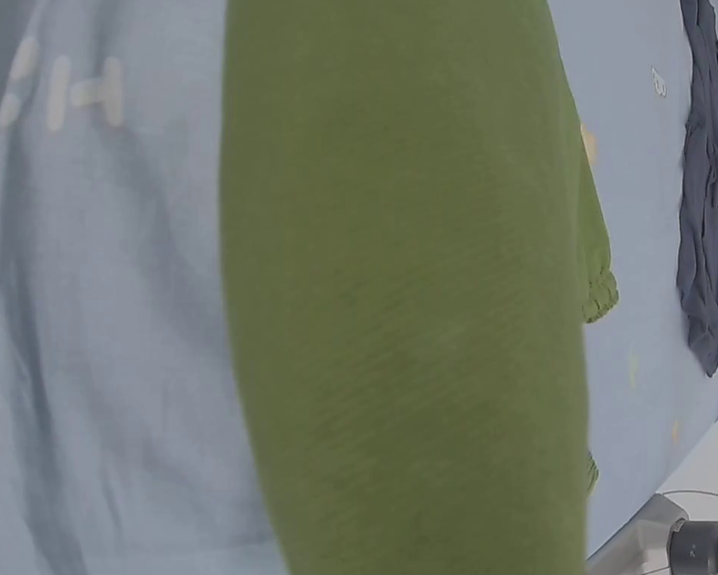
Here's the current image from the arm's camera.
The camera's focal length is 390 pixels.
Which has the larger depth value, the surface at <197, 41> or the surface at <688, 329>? surface at <688, 329>
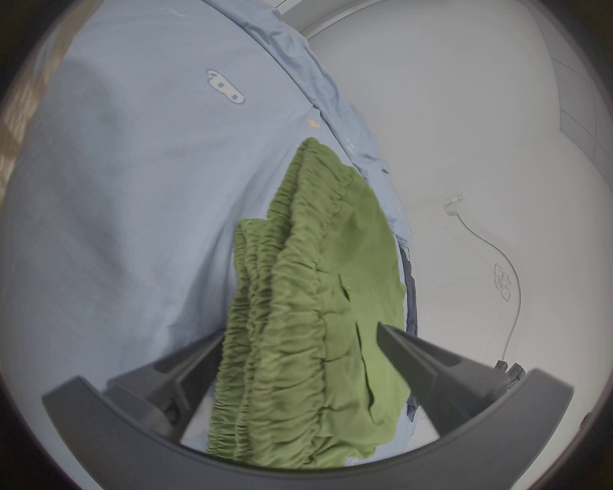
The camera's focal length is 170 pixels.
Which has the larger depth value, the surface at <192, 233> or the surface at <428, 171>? surface at <428, 171>
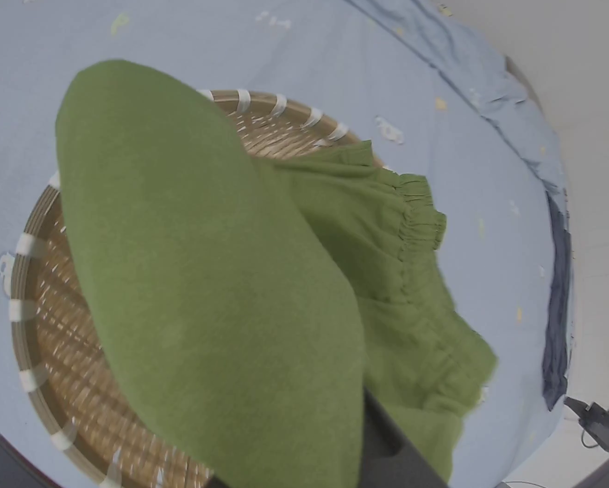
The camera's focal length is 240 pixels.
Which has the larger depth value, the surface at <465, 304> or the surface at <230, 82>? surface at <465, 304>
